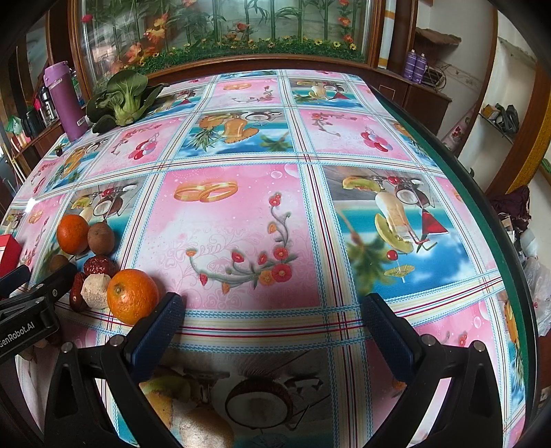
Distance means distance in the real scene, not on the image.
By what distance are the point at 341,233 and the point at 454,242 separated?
11.3 centimetres

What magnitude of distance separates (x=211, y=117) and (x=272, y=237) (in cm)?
21.8

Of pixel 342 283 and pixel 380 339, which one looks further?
pixel 342 283

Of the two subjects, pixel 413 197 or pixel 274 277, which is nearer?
pixel 274 277

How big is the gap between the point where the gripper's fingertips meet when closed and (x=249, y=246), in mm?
32

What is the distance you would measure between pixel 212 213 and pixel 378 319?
0.13 m

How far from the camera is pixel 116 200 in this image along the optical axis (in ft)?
0.53

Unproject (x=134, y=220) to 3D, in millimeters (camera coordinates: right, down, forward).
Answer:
(-114, -11, 148)

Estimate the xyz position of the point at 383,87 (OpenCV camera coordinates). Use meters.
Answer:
(0.656, -0.861, 0.911)

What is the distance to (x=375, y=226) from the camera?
14.6cm

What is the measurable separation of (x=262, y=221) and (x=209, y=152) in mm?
107

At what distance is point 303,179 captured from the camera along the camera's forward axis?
173mm

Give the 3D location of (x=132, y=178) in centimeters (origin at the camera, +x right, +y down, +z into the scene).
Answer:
(-14.5, -5.6, 17.9)

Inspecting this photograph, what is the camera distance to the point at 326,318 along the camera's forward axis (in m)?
0.11

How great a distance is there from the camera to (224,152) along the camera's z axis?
198 mm

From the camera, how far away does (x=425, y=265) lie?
0.12 meters

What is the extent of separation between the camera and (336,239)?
5.45 inches

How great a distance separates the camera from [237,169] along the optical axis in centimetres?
18.1

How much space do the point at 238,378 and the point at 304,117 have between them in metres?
0.29

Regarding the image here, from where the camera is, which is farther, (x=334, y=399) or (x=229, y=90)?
(x=229, y=90)

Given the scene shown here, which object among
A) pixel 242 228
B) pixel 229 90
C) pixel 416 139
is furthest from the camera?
pixel 229 90

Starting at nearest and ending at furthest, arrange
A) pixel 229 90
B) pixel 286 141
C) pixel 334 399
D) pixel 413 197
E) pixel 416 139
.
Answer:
pixel 334 399
pixel 413 197
pixel 286 141
pixel 416 139
pixel 229 90

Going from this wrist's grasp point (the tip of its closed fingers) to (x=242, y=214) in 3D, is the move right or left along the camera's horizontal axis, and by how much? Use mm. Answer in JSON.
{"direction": "left", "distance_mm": 23}

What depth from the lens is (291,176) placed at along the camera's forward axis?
0.17 meters

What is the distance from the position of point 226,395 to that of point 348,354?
0.07 metres

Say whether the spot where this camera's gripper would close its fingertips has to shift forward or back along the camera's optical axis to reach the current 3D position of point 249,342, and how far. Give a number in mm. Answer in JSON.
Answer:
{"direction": "back", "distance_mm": 29}

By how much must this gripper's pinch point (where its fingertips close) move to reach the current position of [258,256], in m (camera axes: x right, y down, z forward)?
(-0.010, -0.022, 0.002)
